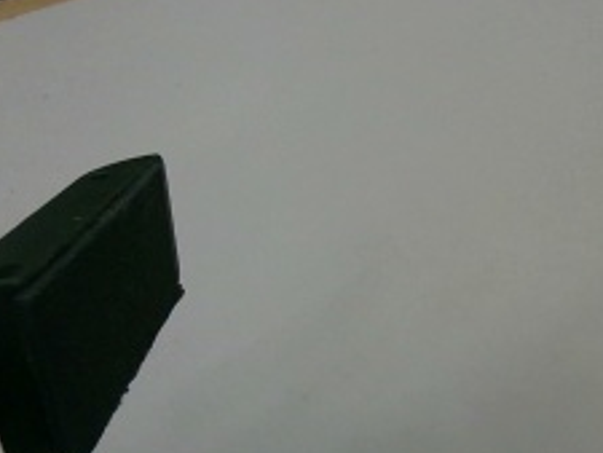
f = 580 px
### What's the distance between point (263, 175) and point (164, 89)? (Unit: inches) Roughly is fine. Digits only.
4

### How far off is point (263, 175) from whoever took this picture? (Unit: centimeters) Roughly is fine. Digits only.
26

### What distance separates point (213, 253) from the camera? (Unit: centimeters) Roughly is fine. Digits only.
23

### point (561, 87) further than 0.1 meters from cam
yes

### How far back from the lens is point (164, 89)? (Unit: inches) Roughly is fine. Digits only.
13

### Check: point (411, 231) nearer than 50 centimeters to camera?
yes

